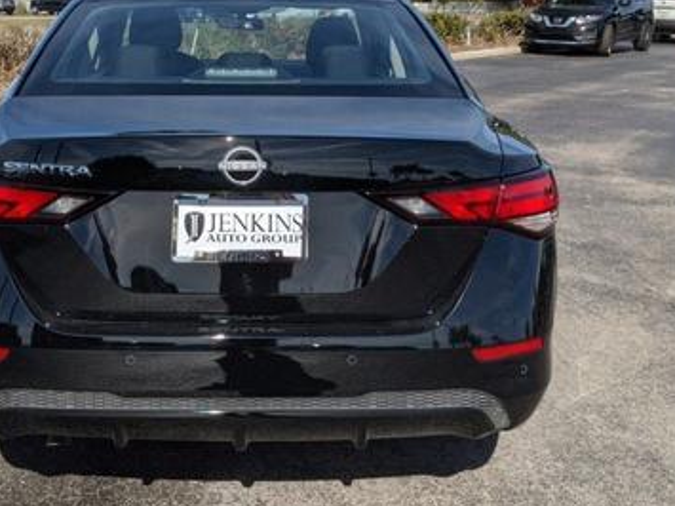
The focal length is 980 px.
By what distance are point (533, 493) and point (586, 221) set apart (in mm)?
3821

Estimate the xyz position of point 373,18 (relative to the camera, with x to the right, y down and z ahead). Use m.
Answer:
(0.13, -0.86, 3.59)

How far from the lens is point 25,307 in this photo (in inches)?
94.0

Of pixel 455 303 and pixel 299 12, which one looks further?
pixel 299 12

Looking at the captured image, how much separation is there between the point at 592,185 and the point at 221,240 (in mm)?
6034

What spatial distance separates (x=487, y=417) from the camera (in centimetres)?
262

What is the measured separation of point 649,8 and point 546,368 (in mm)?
25182

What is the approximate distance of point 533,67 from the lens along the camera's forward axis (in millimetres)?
19891

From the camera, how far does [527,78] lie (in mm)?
17283

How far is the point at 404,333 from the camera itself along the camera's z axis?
2.48m

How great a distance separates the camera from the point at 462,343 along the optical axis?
8.25 feet

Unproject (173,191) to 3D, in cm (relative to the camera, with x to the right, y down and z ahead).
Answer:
(-39, -15, 233)

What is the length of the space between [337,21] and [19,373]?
68.9 inches

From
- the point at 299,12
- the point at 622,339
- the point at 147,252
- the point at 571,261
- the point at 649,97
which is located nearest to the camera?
the point at 147,252

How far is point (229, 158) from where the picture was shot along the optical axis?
232 centimetres

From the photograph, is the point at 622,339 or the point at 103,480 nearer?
the point at 103,480

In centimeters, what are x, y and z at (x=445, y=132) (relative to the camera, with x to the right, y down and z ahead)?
(28, -31, 254)

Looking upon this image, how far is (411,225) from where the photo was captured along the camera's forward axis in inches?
96.4

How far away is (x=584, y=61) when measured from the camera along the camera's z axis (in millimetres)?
21671

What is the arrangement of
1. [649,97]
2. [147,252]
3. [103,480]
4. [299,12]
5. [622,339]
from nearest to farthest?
1. [147,252]
2. [103,480]
3. [299,12]
4. [622,339]
5. [649,97]

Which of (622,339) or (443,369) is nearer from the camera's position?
(443,369)

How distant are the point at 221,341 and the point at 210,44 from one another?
5.33 feet

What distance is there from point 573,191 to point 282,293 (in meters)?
5.58
